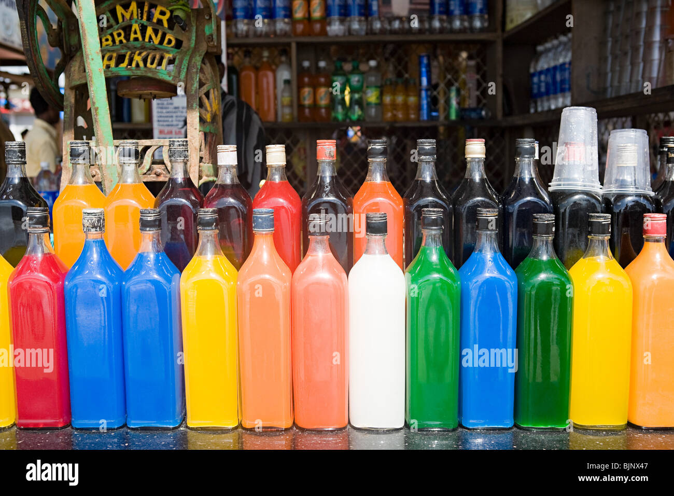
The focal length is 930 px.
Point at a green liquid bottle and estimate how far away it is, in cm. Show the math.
Pixel: (431, 332)
Edge pixels: (431, 208), (431, 427)
Span in the image = 427 - 208 = 219 px
Actual span: about 28.7 cm
Depth = focal length * actual span / span in the image = 930 * 28.7 / 219 = 121.9 cm
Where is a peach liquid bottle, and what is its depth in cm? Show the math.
Pixel: (265, 330)
Edge pixels: (263, 208), (267, 427)
Span in the image = sqrt((267 - 263)^2 + (427 - 208)^2) = 219 px
Actual span: about 28.8 cm
Depth = focal length * actual span / span in the image = 930 * 28.8 / 219 = 122.3 cm
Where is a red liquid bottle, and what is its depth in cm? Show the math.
Pixel: (40, 330)
Edge pixels: (36, 207), (42, 426)
Span in the image = sqrt((42 - 36)^2 + (426 - 207)^2) = 219 px
Actual span: about 29.5 cm
Depth = focal length * actual span / span in the image = 930 * 29.5 / 219 = 125.3 cm
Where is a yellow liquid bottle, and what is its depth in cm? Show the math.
Pixel: (210, 332)
Edge pixels: (206, 208), (212, 427)
Span in the image = sqrt((212 - 206)^2 + (427 - 208)^2) = 219 px
Actual span: about 29.0 cm
Depth = focal length * actual span / span in the image = 930 * 29.0 / 219 = 123.2 cm
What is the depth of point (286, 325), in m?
1.23
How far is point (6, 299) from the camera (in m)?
1.26
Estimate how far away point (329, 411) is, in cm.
123.9
